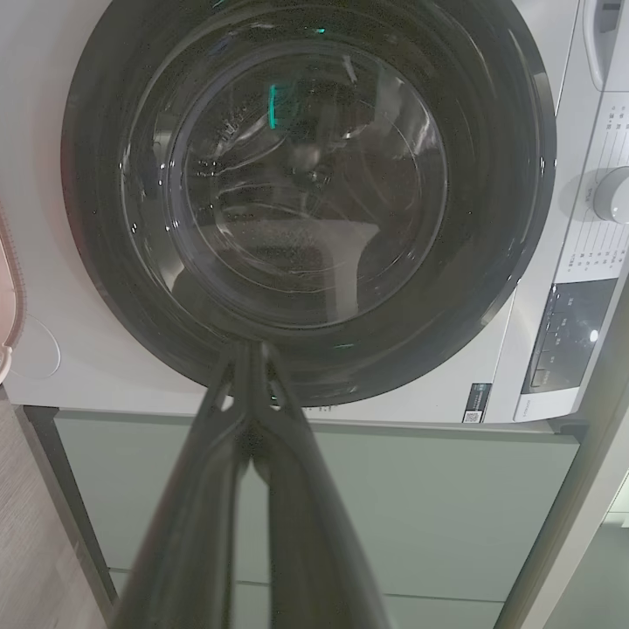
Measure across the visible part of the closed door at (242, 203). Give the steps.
True span ≈ 48.9 cm
Edges: (66, 203), (549, 203)
Apparent span = 549 − 66 = 483 px
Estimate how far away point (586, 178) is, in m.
0.437
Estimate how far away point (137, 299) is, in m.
0.506
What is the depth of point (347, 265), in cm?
50.7
